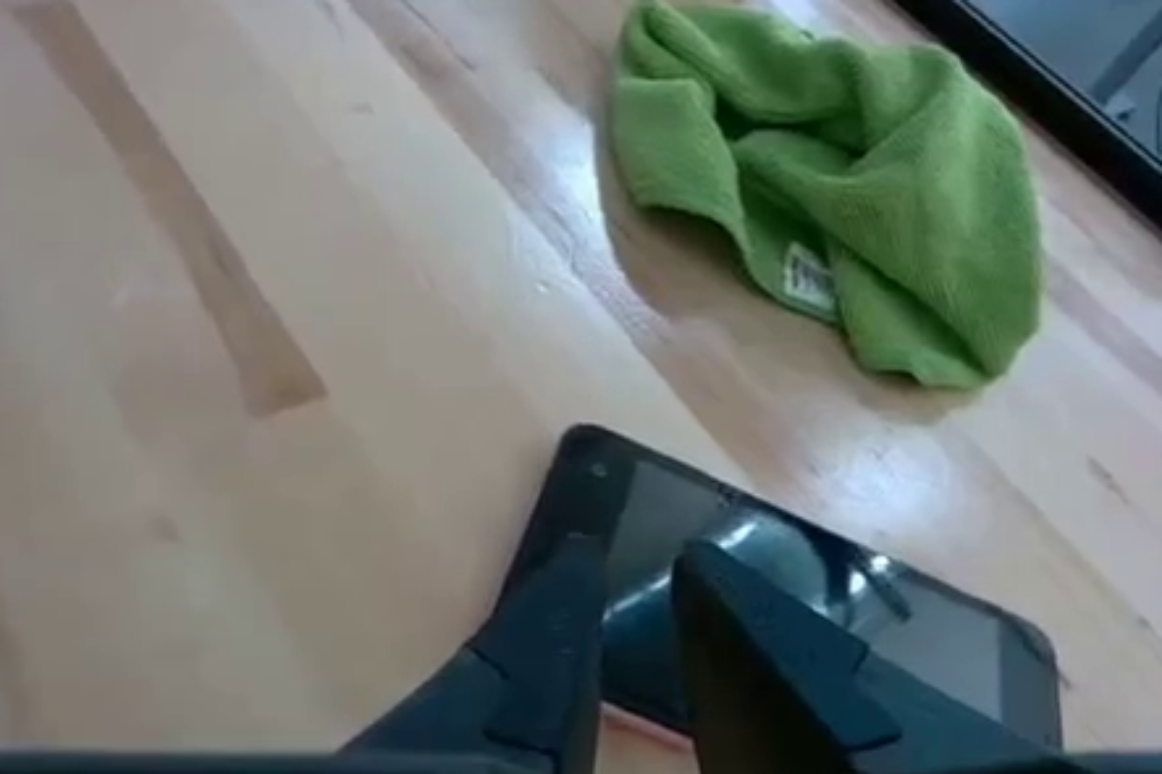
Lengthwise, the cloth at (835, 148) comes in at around 14.6cm.
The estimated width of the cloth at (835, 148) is 9.3cm.
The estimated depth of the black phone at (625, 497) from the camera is 22.1cm.
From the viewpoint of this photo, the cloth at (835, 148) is 31.2cm away.
